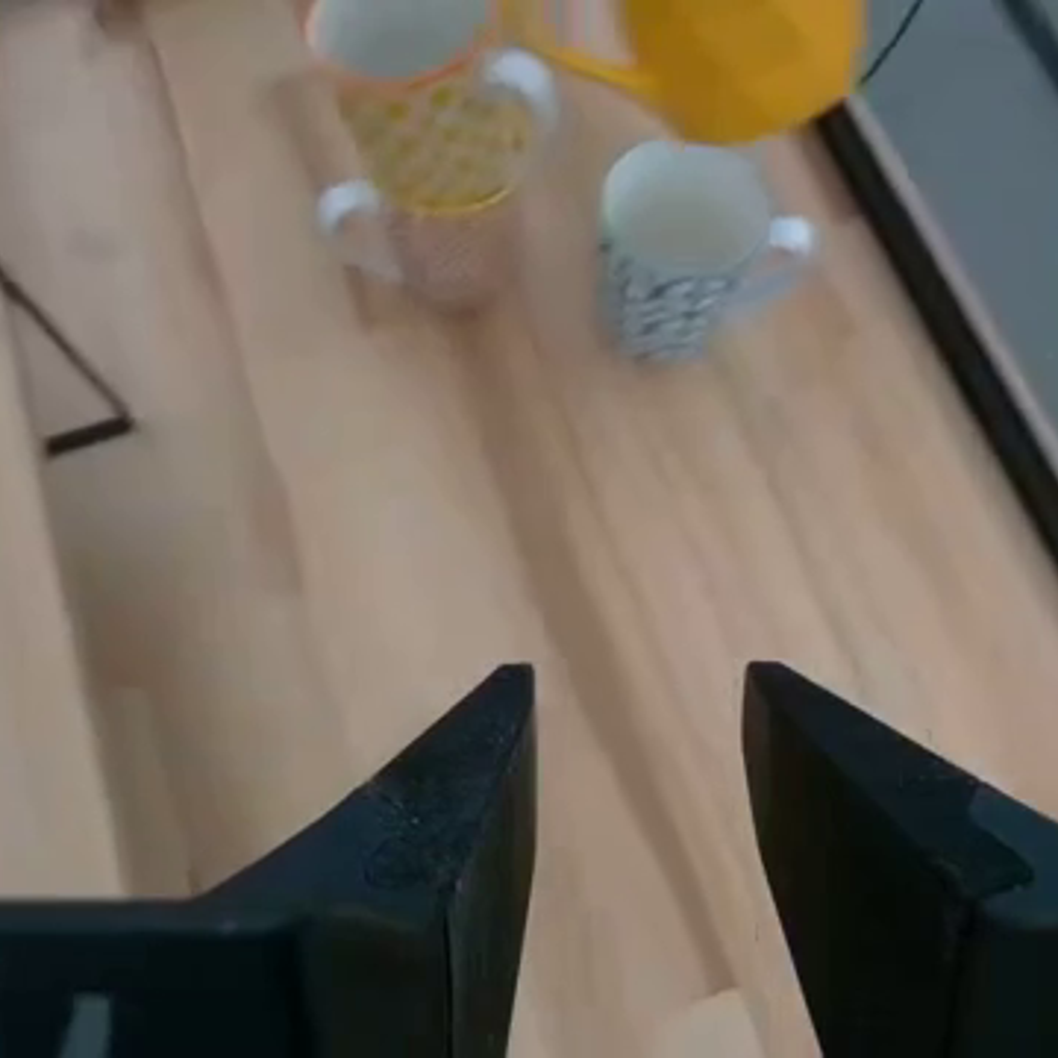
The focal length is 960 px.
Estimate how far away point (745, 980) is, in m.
0.456
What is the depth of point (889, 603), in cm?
52.2
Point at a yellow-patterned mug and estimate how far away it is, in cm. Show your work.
Position in the image: (445, 98)
Edge pixels: (339, 104), (556, 104)
Size in the image = 556 - 339 = 217 px
Actual size ≈ 9.4 cm
Distance = focal length * actual size / size in the image = 960 * 9.4 / 217 = 41.6 cm
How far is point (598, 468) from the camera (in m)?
0.540
